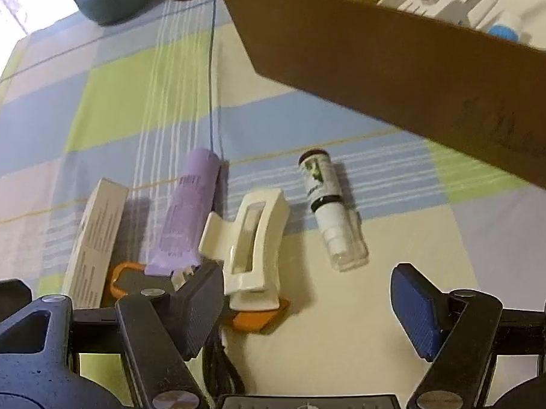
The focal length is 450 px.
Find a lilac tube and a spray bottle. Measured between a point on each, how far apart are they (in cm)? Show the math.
Lilac tube: at (186, 218), depth: about 31.7 cm
Spray bottle: at (333, 209), depth: about 29.8 cm
Offset in the image plane: about 10.5 cm
Depth offset = 31.7 - 29.8 = 1.9 cm
Total distance = sqrt(offset in the image plane^2 + depth offset^2) = sqrt(10.5^2 + 1.9^2) = 10.7 cm
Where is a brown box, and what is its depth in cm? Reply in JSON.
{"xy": [429, 74], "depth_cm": 27.7}
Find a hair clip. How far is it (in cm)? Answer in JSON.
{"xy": [249, 239], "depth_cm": 29.5}
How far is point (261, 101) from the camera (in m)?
0.408
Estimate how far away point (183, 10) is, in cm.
55.5
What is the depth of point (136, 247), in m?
0.344
